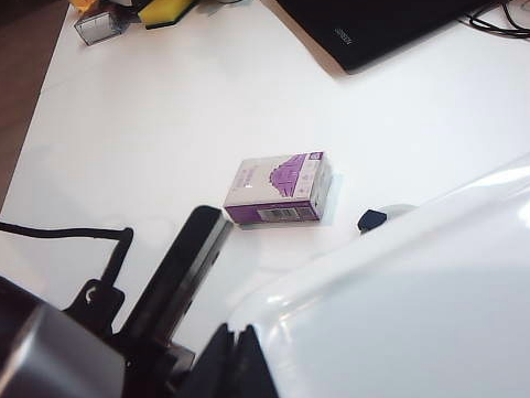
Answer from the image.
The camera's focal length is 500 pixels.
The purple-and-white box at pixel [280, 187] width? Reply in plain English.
Probably around 5.4cm.
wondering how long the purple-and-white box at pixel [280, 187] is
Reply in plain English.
About 8.0cm, I think.
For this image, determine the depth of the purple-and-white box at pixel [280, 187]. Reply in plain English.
That's 38.6cm.
